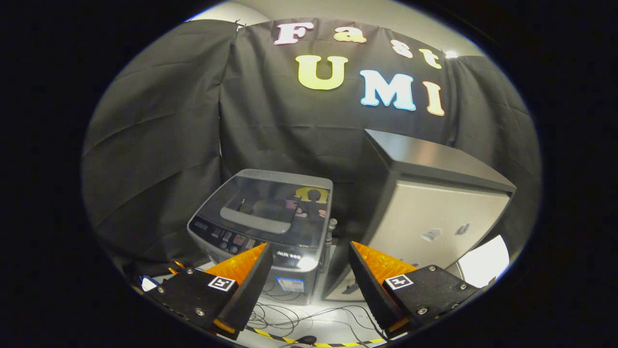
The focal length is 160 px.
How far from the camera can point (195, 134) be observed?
0.608 metres

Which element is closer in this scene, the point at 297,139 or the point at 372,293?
the point at 372,293

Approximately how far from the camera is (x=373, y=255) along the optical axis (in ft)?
0.383

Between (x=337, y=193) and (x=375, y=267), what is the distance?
79.3cm

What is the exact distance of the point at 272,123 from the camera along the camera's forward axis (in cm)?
74.9

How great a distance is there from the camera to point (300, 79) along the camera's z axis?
26.30 inches

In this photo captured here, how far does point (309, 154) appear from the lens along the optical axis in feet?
2.713

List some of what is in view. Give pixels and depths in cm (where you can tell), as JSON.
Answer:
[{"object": "small grey washing machine", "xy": [263, 227]}, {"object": "pale floor", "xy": [328, 324]}, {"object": "taller grey cabinet", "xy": [434, 212], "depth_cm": 18.1}]

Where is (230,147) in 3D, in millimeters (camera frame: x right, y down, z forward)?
(-434, -199, 738)

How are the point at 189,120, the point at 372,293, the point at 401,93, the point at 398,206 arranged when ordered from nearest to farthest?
the point at 372,293
the point at 398,206
the point at 189,120
the point at 401,93

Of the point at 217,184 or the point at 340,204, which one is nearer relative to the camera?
the point at 217,184

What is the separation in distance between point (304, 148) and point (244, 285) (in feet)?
2.600

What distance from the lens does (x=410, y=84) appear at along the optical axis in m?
0.628

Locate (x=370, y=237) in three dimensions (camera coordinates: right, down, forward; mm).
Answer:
(88, 98, 215)

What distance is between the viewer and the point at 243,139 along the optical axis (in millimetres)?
739

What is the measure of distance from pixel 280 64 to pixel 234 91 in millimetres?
298

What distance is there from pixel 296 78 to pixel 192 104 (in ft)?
1.869

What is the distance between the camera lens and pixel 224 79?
22.51 inches
